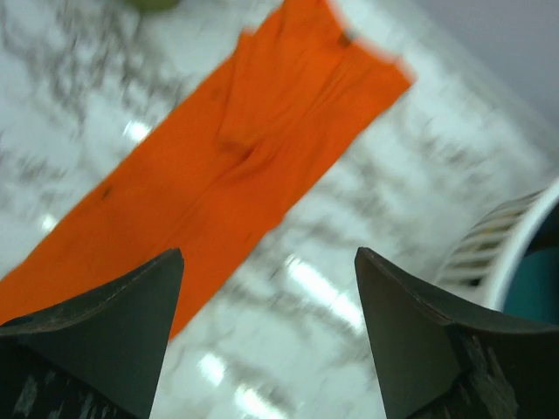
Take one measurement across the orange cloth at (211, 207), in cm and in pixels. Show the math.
True span ≈ 19.7 cm
Opposite edges: (144, 142), (253, 247)
Span in the image = sqrt((253 - 144)^2 + (247 - 142)^2) = 151 px
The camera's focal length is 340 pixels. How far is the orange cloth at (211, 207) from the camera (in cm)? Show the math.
Depth = focal length * true span / span in the image = 340 * 19.7 / 151 = 44.4 cm
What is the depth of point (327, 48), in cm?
48.2
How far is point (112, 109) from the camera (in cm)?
45.0
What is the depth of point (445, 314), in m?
0.078
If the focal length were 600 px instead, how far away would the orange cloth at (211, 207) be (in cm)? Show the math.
Depth = focal length * true span / span in the image = 600 * 19.7 / 151 = 78.3 cm
